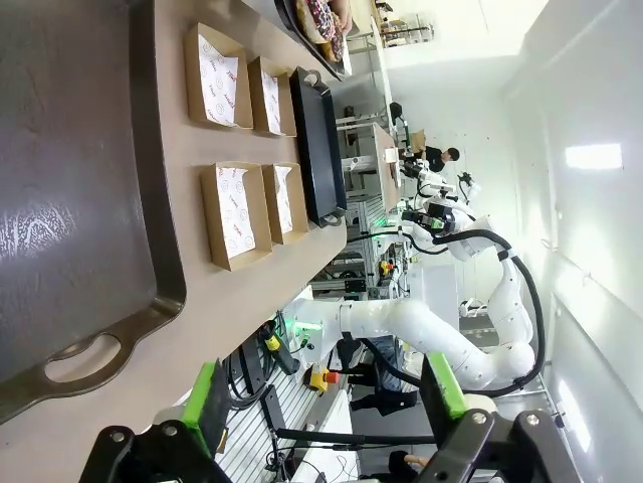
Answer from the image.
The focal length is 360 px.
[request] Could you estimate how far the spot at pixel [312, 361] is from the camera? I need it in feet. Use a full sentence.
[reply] Seen from the camera, the spot at pixel [312, 361] lies at a depth of 3.6 feet.
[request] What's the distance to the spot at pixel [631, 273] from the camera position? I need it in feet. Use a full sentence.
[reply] From the lens, the spot at pixel [631, 273] is about 6.3 feet away.
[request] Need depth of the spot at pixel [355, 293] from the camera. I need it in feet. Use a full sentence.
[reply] Seen from the camera, the spot at pixel [355, 293] lies at a depth of 9.0 feet.
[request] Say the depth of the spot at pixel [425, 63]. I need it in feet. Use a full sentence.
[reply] In this image, the depth of the spot at pixel [425, 63] is roughly 12.2 feet.
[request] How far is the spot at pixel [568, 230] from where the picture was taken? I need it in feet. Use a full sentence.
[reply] The camera sees the spot at pixel [568, 230] at a depth of 9.9 feet.
